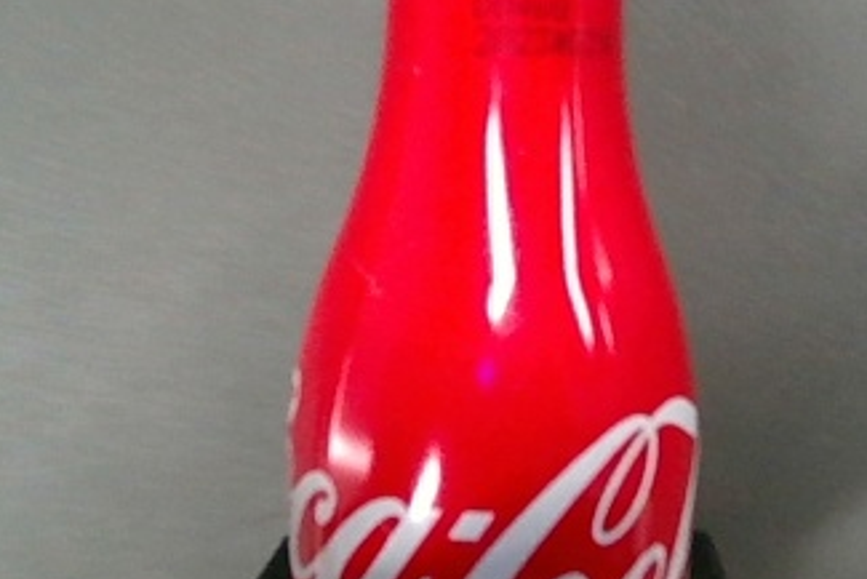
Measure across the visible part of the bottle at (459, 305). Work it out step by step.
Actual size ≈ 3.8 cm
Endpoints: (316, 305), (676, 305)
Apparent size = 676 - 316 = 360 px
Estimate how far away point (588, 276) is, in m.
0.103
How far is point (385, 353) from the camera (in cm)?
10.1
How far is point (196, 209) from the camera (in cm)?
17.1
